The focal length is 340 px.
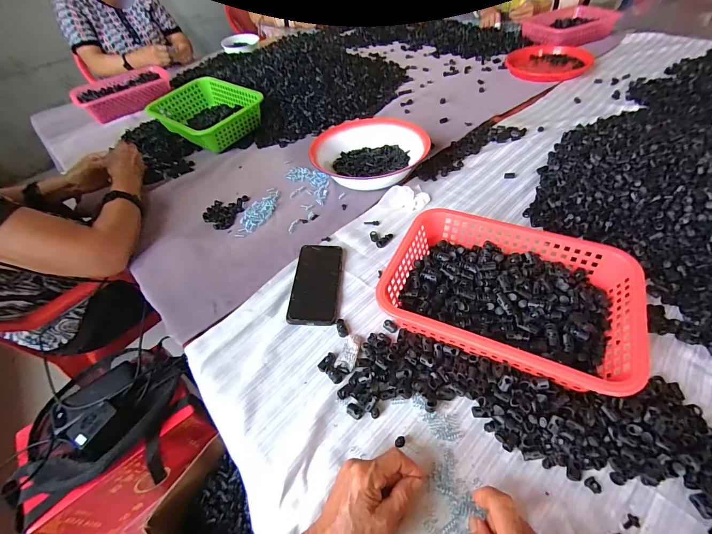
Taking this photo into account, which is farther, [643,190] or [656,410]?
[643,190]

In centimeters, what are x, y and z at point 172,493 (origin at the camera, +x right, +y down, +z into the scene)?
(-36.1, 44.6, 65.8)

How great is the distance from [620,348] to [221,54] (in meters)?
1.593

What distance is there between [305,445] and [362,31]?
154.8 cm

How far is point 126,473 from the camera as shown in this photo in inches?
23.74

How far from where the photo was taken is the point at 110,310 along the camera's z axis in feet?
2.291

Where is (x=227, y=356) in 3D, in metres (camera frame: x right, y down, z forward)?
(-0.183, 0.129, 0.479)

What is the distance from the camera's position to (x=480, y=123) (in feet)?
2.747

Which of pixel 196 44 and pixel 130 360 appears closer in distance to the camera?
pixel 130 360

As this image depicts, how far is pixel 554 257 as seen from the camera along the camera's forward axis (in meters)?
0.480

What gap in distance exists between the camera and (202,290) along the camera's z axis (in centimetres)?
55.6

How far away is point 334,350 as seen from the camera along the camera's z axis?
0.469 metres

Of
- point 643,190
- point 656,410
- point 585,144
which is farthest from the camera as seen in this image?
point 585,144

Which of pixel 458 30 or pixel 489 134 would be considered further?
pixel 458 30

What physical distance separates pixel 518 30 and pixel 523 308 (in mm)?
1217

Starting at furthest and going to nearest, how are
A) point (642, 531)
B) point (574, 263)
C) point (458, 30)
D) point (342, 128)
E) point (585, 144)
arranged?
point (458, 30), point (342, 128), point (585, 144), point (574, 263), point (642, 531)

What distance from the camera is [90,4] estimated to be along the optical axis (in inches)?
51.78

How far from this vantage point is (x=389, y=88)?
101.3 cm

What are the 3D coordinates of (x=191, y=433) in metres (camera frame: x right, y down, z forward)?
(-0.332, 0.336, 0.674)

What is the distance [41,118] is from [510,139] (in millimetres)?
1518

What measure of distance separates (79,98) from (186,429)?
41.63 inches

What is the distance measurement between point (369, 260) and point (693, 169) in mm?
518

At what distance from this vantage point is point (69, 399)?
647 mm
